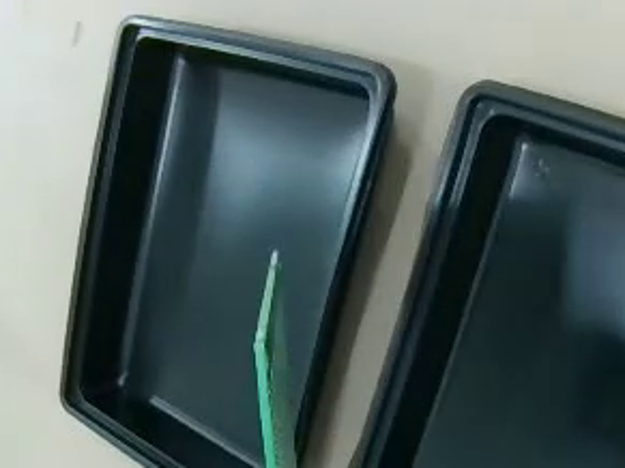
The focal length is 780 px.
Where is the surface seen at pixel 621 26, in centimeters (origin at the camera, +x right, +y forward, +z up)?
(10.0, 23.7, 7.1)

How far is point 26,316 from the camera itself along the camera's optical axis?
0.422 meters

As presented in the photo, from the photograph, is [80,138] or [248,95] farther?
[80,138]

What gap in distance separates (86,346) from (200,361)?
56 millimetres

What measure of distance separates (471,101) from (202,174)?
5.54 inches

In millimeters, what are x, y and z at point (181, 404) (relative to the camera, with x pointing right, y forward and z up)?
(-61, 352, -78)

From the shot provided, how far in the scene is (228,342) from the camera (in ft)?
1.092

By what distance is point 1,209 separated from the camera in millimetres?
434

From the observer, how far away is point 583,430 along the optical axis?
24.6 cm

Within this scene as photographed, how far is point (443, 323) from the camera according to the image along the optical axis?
0.859 ft

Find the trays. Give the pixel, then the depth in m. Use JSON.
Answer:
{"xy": [202, 226], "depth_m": 0.339}

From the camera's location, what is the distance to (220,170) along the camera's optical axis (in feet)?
1.092

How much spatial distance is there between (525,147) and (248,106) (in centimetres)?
12.0

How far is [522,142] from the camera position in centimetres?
25.5

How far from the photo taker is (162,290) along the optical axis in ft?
1.163

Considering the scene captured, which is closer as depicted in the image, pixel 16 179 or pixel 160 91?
pixel 160 91

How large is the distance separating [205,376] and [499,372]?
0.458 ft

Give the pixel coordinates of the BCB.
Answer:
(273, 383)

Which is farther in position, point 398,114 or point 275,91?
point 275,91
